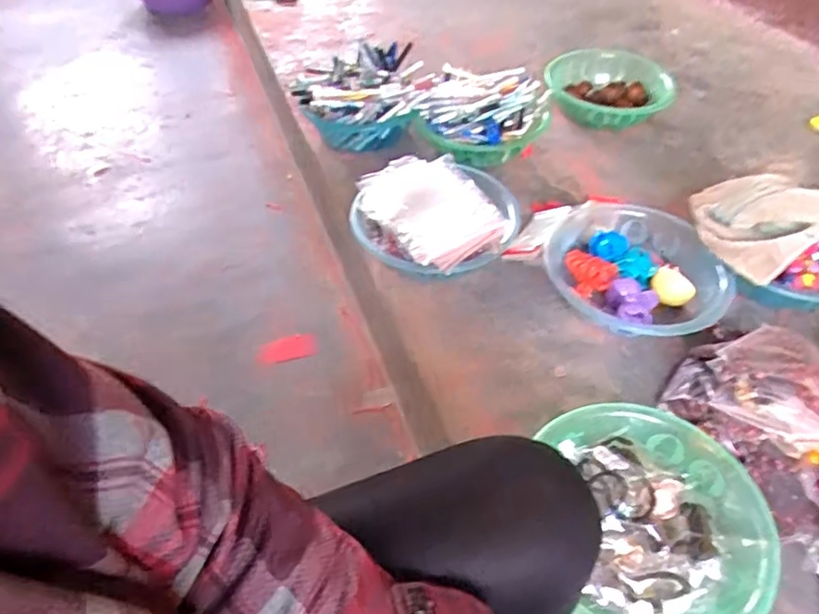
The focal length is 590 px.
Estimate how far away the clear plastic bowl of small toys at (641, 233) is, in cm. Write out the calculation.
Endpoints: (546, 272), (731, 273)
Real span ~ 25.8 cm
Span in pixels = sqrt((731 - 546)**2 + (273 - 272)**2) = 185 px
Depth = focal length * real span / span in pixels = 590 * 25.8 / 185 = 82.3 cm
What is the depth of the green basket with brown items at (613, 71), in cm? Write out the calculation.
Endpoints: (545, 84), (676, 90)
Real span ~ 25.1 cm
Span in pixels = sqrt((676 - 545)**2 + (90 - 84)**2) = 131 px
Depth = focal length * real span / span in pixels = 590 * 25.1 / 131 = 113.0 cm
